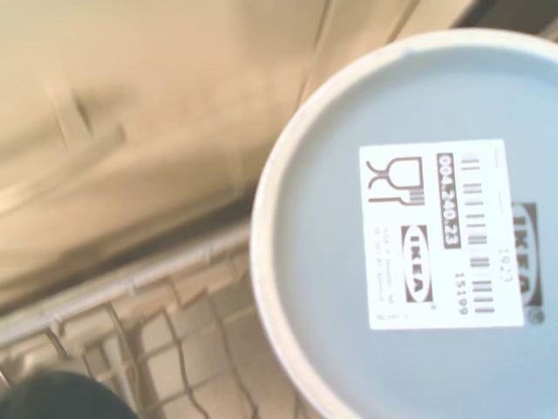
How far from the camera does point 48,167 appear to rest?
0.269 metres

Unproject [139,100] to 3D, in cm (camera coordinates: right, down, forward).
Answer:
(-7.7, -5.9, 27.6)

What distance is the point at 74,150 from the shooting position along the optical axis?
0.271 metres

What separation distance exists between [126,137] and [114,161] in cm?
1.4

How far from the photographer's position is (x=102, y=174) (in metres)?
0.271

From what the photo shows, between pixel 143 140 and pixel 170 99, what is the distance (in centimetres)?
2.6

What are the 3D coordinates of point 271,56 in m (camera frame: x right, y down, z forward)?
(-0.008, -0.085, 0.284)

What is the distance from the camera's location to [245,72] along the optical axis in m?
0.282

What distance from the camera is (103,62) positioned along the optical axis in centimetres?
27.5

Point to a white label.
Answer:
(444,234)

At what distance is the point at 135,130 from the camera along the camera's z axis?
27.5cm

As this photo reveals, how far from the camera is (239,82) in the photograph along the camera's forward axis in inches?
11.09

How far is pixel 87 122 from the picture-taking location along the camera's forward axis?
0.894 feet
